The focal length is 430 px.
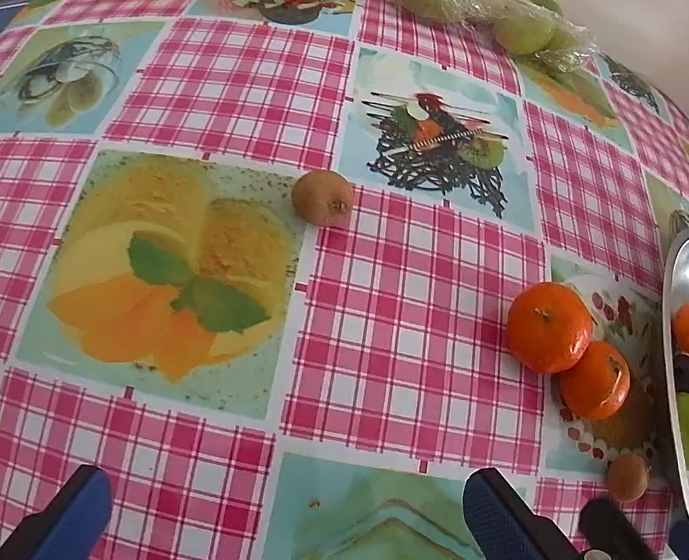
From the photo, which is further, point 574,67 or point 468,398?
point 574,67

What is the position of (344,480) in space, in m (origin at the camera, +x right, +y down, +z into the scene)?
(0.001, 0.077, 0.151)

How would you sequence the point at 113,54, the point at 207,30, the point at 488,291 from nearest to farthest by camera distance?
1. the point at 488,291
2. the point at 113,54
3. the point at 207,30

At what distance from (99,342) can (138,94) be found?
0.491 ft

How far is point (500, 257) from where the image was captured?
8.26 inches

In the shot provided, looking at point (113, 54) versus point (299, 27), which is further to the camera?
point (299, 27)

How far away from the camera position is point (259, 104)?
219 millimetres

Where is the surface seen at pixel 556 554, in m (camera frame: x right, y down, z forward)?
(0.046, 0.052, 0.065)

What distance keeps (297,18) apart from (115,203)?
7.39 inches

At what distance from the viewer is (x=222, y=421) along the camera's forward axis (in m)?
0.15

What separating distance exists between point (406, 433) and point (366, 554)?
5.2 cm

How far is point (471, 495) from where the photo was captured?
0.331ft

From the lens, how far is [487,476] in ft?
0.32

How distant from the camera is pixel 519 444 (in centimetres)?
17.3

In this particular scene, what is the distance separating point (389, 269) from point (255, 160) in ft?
0.28

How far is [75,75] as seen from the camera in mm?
210

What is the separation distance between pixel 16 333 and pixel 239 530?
128 millimetres

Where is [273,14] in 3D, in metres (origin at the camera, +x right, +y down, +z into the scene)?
(-0.043, -0.193, 0.259)

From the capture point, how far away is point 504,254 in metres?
0.21

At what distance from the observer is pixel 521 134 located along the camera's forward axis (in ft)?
0.84

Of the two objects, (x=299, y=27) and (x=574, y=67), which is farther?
(x=574, y=67)

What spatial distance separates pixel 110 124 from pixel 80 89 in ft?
0.15

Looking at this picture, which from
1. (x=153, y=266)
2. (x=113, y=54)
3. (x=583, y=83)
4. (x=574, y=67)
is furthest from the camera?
(x=583, y=83)
